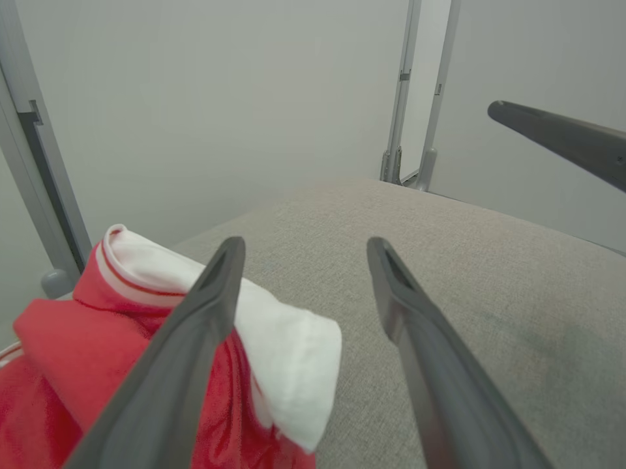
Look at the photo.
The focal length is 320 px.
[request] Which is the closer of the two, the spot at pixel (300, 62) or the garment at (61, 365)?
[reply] It looks like the garment at (61, 365) is nearer.
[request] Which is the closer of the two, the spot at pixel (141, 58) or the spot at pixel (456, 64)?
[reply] It looks like the spot at pixel (141, 58) is nearer.
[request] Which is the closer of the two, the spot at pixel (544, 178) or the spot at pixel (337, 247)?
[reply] It looks like the spot at pixel (337, 247) is nearer.
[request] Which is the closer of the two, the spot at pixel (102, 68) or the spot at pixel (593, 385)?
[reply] It looks like the spot at pixel (593, 385) is nearer.
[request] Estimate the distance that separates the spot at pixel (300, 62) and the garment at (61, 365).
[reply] That's roughly 764mm.
